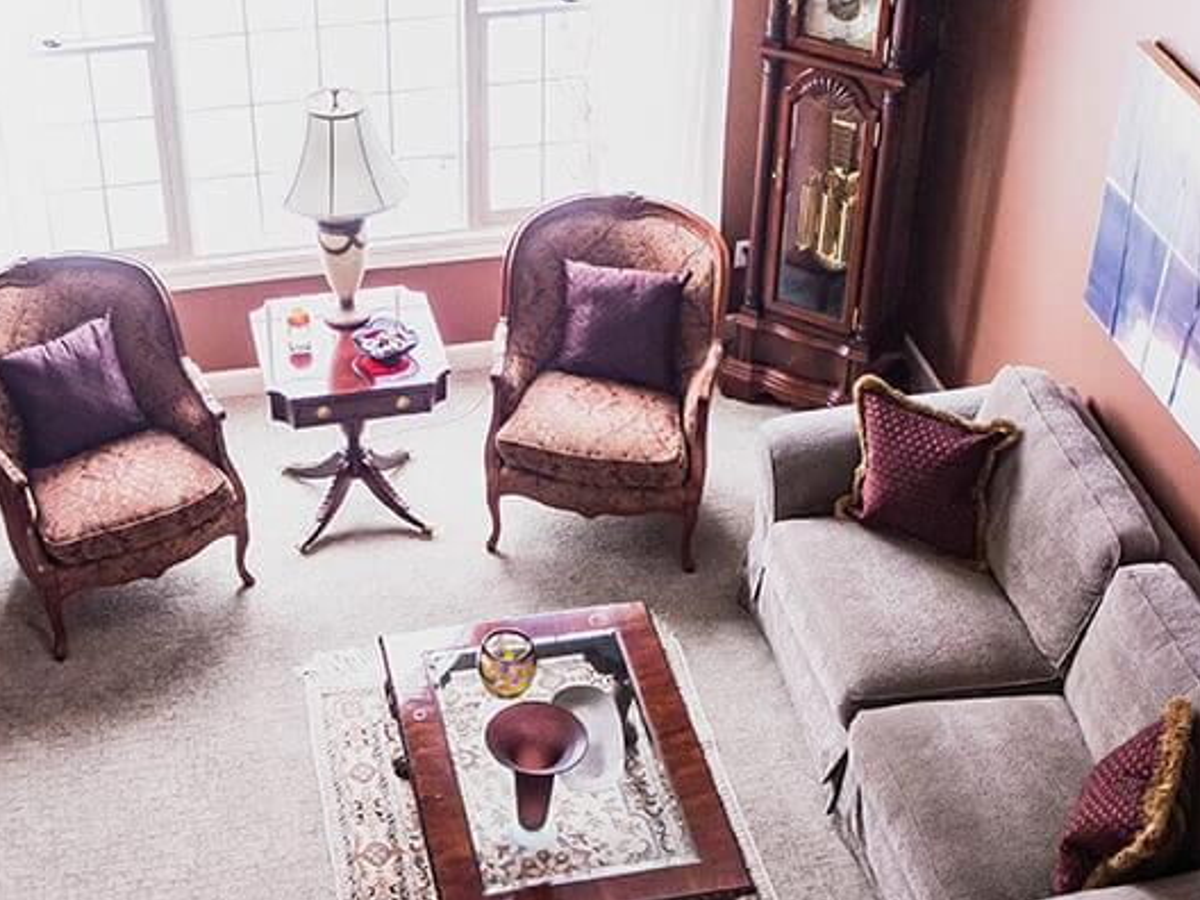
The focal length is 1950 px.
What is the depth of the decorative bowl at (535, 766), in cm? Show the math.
Opposite edges: (533, 700), (533, 833)
Actual size ≈ 32.8 cm
Apparent size = 833 - 700 = 133 px
Depth = focal length · actual size / apparent size = 1950 · 32.8 / 133 = 480.9 cm
